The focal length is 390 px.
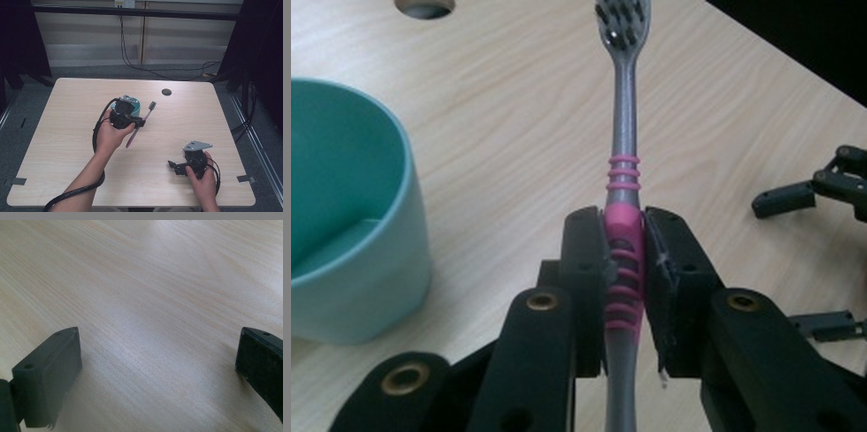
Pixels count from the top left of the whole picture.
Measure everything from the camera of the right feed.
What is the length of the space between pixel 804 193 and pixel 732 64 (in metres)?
0.176

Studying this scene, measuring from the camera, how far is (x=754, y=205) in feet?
0.906

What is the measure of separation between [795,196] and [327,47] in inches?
14.00

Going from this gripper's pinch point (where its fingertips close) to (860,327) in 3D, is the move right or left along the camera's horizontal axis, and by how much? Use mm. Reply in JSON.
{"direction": "right", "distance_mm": 146}

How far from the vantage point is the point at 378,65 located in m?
0.293

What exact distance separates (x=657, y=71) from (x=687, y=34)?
0.073 meters

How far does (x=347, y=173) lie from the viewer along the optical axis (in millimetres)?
190

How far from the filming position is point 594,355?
0.248 ft

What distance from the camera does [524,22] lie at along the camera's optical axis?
350mm

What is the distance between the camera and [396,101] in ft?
0.917

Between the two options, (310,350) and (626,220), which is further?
(310,350)

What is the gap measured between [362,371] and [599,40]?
0.314m

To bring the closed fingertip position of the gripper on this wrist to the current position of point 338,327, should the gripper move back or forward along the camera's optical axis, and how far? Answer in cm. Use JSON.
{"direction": "forward", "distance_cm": 4.5}

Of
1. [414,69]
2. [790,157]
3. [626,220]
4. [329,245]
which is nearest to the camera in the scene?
[626,220]

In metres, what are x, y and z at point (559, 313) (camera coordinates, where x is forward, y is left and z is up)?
(0.066, 0.003, -0.017)

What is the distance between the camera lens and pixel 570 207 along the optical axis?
0.262m

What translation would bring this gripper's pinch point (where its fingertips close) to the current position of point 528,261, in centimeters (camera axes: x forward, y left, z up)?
(12.4, 4.2, -2.0)

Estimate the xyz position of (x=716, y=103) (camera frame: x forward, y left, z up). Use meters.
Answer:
(0.343, -0.122, 0.099)

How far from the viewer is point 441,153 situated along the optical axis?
0.868 ft

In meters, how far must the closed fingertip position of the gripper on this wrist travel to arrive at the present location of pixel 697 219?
0.179

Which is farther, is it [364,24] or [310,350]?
[364,24]

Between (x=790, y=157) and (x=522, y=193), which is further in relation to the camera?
(x=790, y=157)

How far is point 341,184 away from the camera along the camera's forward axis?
0.196 m

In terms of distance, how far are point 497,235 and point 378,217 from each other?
2.67 inches

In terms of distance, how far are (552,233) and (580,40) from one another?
0.197 m

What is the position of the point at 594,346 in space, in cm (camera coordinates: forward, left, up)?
(7.5, -0.3, -2.5)

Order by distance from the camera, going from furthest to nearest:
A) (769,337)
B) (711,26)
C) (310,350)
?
(711,26)
(310,350)
(769,337)
